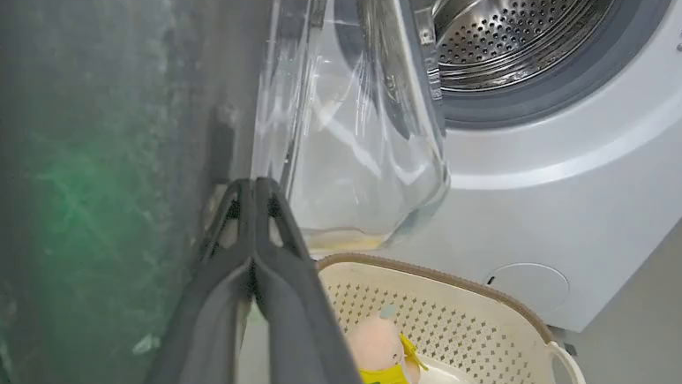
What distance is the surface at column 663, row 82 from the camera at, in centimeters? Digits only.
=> 51.0
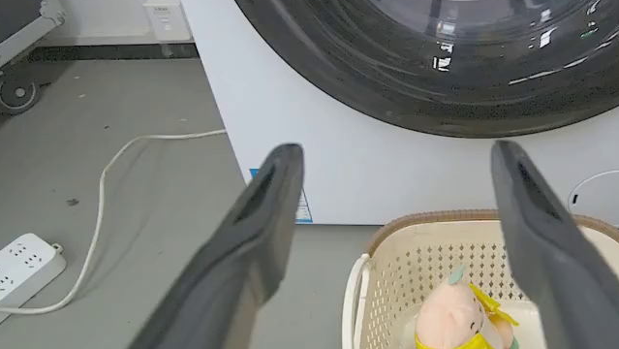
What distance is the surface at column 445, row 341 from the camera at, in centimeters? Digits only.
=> 43.7
